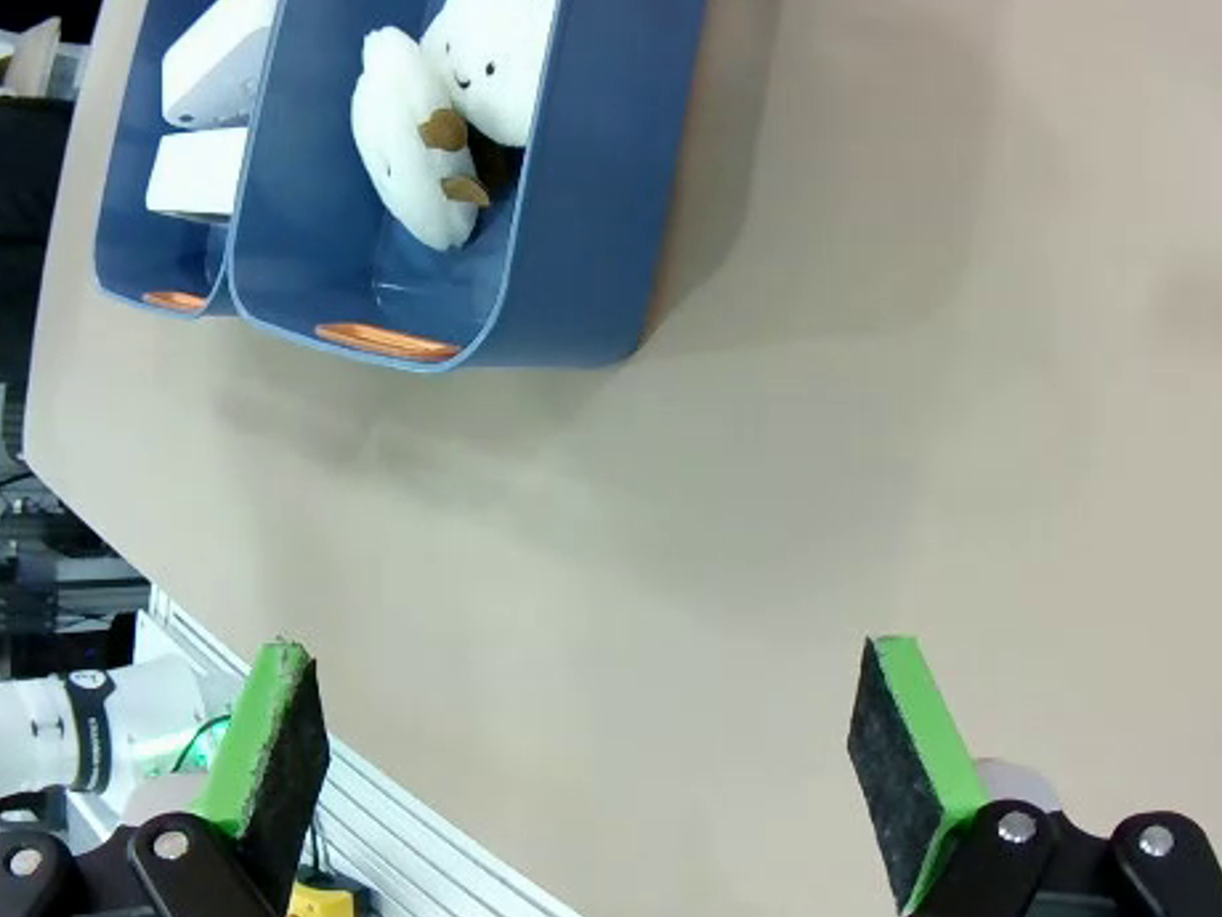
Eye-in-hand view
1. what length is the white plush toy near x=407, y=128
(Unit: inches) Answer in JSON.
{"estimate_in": 4.1}
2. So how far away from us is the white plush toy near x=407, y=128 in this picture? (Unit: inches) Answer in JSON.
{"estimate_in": 16.0}
